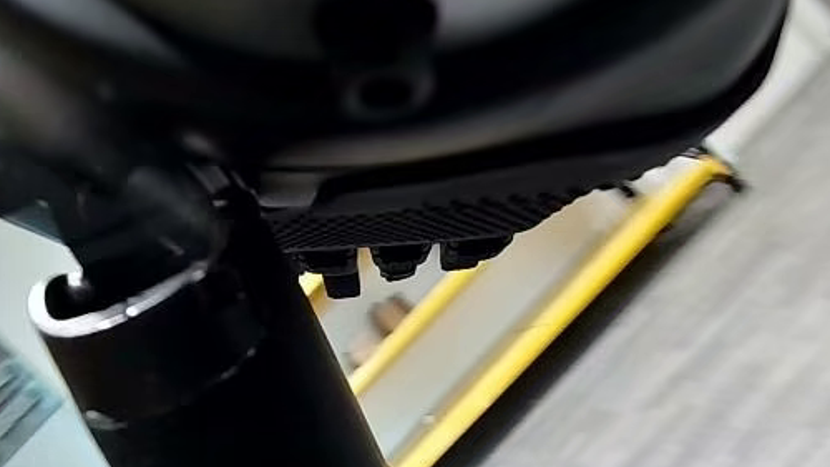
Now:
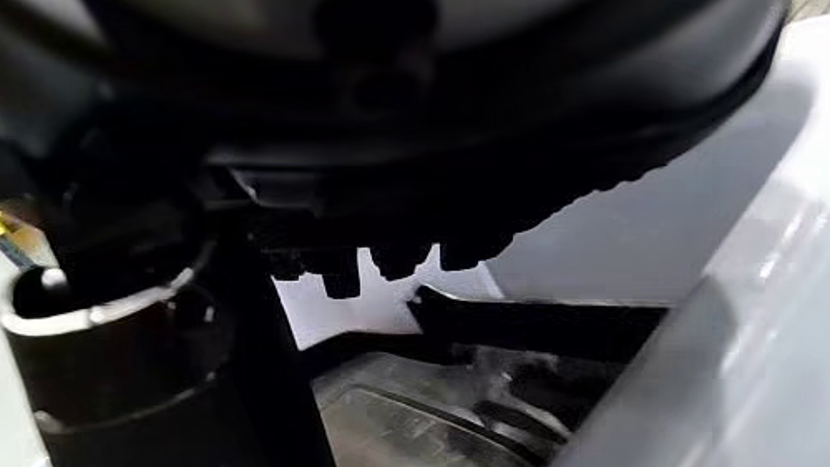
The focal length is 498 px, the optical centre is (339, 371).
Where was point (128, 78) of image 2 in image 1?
on the gripper
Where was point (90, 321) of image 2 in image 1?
moved
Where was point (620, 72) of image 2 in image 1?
on the gripper
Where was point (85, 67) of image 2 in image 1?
on the gripper
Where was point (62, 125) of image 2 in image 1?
on the gripper
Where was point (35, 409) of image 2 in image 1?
on the gripper
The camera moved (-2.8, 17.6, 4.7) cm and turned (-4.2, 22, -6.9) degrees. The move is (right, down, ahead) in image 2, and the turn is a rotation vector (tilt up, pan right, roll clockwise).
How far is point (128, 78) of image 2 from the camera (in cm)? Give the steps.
Same point in image 1: it moves with the camera, so can't triangulate
Estimated depth ~ 4.5 cm
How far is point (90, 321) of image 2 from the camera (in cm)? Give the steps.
Same point in image 1: it moved, so can't triangulate
Estimated depth ~ 5.2 cm
